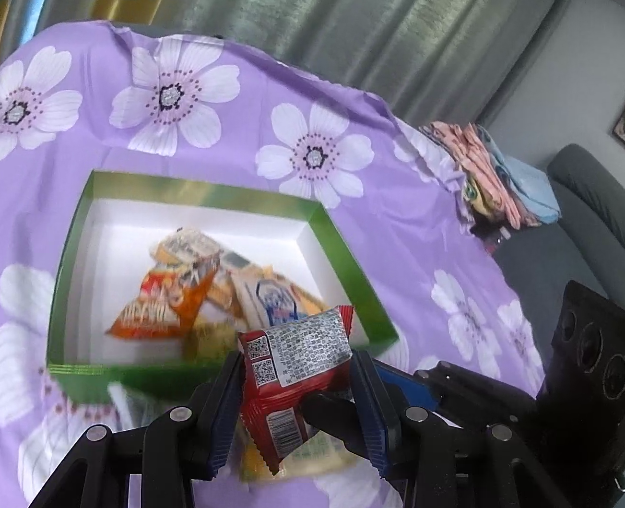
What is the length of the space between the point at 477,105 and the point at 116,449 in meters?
1.586

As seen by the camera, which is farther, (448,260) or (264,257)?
(448,260)

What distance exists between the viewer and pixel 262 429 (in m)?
0.101

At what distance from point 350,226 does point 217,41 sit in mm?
407

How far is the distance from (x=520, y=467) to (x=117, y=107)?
1.886 feet

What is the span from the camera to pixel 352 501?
17.7cm

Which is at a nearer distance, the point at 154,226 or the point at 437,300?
the point at 154,226

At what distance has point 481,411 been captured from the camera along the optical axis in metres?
0.120

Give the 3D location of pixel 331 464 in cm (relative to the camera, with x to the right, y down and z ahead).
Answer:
(1.5, 15.2, 17.5)

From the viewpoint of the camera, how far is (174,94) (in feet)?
1.311

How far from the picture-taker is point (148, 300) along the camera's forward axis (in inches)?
7.47

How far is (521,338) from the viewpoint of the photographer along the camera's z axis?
633 millimetres

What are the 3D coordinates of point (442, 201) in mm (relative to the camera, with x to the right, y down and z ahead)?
(317, -134, 668)

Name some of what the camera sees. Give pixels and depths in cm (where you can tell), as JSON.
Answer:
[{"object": "green box", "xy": [340, 261], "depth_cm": 32.4}, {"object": "red snack packet", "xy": [298, 361], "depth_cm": 11.4}, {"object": "orange packet", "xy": [159, 309], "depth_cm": 18.4}, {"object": "white packet", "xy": [130, 400], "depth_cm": 13.0}, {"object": "grey sofa", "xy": [604, 222]}]

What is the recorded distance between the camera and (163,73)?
37.3 cm

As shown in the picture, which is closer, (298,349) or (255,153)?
(298,349)

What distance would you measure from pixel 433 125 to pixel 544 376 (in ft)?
2.608

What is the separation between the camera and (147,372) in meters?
0.134
